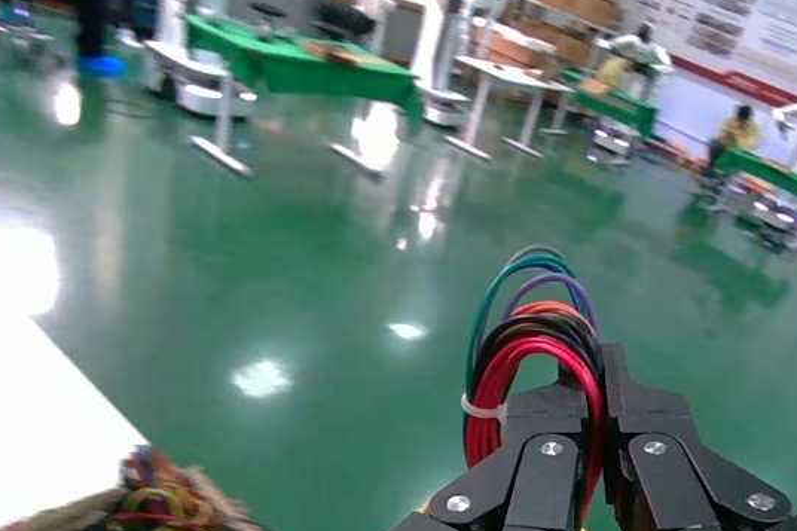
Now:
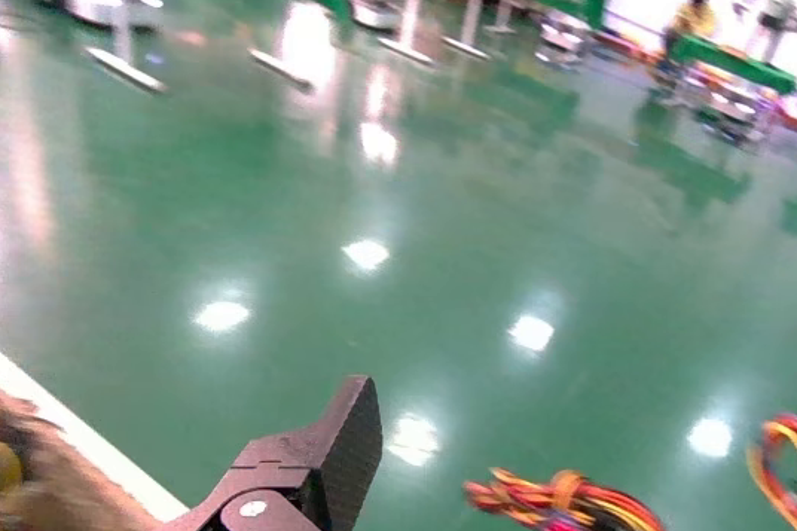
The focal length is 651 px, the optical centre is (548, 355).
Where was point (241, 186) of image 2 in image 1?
[314, 268]
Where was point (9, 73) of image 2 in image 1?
[112, 153]
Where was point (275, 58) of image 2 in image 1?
[351, 150]
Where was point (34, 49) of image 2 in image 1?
[140, 134]
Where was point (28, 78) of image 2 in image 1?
[128, 158]
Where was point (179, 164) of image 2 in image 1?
[259, 244]
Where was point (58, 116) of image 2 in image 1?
[158, 194]
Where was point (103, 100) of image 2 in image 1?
[197, 181]
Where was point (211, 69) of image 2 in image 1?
[293, 156]
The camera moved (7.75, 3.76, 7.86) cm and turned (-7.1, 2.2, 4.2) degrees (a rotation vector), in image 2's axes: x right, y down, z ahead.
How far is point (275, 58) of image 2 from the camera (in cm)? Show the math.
Match in image 1: (351, 150)
Lens distortion: small
Without the rotation = (351, 150) rotated by (7.1, -2.2, -4.2) degrees = (295, 71)
Disparity in x = 295 − 275 = 20 px
Pixels from centre = 295 − 548 = -253 px
Depth = (focal length × move right − pixels from centre × move ahead) ÷ disparity = (651 × 7.75 − (-253) × 7.86) ÷ 20 = (5045.25 − (-1988.58)) ÷ 20 = 7033.83 ÷ 20 = 351.7 cm
